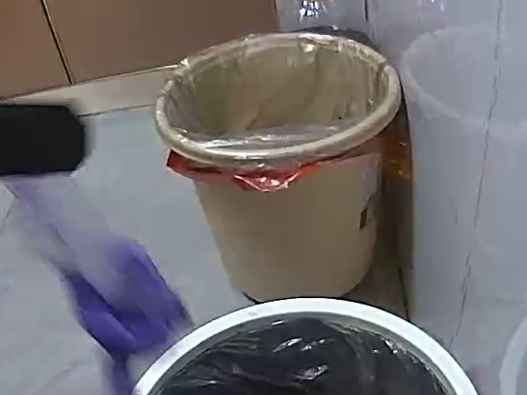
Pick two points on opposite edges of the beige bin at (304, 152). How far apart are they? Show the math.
True size ≈ 21.8 cm
Opposite edges: (177, 167), (379, 167)
Size in pixels = 379 − 177 = 202 px
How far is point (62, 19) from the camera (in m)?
1.00
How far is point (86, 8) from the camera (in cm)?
99.1
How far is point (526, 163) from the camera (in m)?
0.25
